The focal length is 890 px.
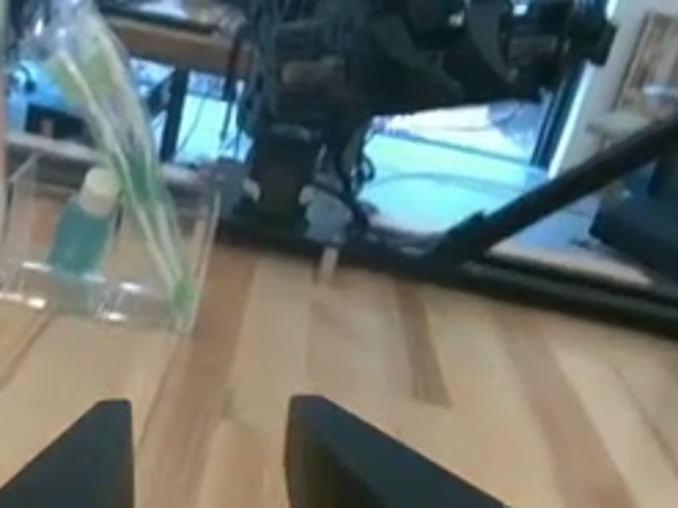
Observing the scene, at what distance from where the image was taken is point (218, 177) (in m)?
0.770

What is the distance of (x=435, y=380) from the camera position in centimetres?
58.8

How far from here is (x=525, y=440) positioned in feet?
1.782

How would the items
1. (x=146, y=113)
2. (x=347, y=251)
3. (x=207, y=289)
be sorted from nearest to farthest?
1. (x=146, y=113)
2. (x=207, y=289)
3. (x=347, y=251)

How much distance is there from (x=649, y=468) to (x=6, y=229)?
0.408m

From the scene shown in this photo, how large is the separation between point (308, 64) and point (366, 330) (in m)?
0.190

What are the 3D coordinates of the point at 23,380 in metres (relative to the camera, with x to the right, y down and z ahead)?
(-0.165, 0.067, 0.447)

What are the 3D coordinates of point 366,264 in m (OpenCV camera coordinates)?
(0.019, 0.009, 0.757)

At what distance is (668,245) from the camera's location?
8.468 feet

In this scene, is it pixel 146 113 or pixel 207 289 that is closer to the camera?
pixel 146 113

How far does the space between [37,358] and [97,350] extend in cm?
3.8

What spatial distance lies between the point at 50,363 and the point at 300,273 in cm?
27.2

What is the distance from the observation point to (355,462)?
3.44 inches

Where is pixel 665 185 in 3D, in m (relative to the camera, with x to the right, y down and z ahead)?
(0.938, -0.201, 2.906)

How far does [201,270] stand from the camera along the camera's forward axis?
2.106ft

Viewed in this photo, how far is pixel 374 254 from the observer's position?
29.75 inches

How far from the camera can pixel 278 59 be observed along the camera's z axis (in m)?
0.551

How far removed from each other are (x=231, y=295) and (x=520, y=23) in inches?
10.05

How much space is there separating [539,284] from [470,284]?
56 millimetres

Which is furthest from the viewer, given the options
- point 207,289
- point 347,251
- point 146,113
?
point 347,251

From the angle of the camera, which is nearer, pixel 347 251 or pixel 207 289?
pixel 207 289

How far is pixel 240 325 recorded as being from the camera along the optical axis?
1.923ft

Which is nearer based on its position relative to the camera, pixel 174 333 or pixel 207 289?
pixel 174 333
